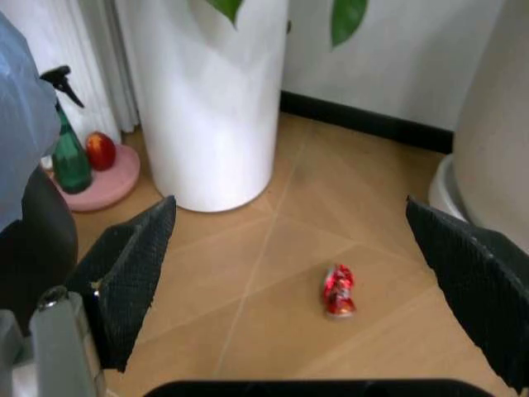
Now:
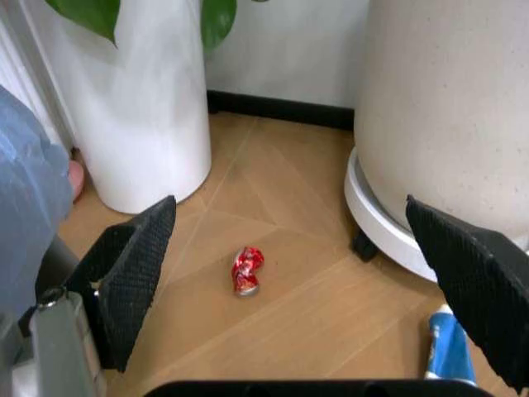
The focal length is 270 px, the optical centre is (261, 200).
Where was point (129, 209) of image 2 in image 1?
[193, 206]
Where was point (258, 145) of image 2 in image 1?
[318, 151]
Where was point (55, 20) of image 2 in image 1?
out of view
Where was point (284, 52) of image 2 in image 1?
[350, 55]
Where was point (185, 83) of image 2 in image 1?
[271, 76]
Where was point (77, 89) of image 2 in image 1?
[162, 70]
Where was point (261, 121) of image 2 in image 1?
[316, 125]
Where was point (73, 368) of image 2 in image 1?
on the gripper
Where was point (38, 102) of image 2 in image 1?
[97, 80]
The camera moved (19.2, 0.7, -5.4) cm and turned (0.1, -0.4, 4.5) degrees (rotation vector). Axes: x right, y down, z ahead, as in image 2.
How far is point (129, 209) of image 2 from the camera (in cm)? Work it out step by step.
Match in image 1: (193, 206)
Lens distortion: small
Corrected for the turn = (193, 206) rotated by (-0.1, 0.4, -4.5) degrees = (196, 212)
Shift in x = 196 − 129 = 67 px
Pixels from centre = 196 − 261 = -65 px
Depth = (focal length × move right − pixels from centre × move ahead) ÷ shift = (270 × 19.2 − (-65) × (-5.4)) ÷ 67 = (5184 − 351) ÷ 67 = 4833 ÷ 67 = 72.1 cm
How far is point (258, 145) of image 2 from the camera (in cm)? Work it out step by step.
Match in image 1: (318, 151)
Lens distortion: small, but non-square pixels can throw off triangulation
Depth ≈ 92.9 cm
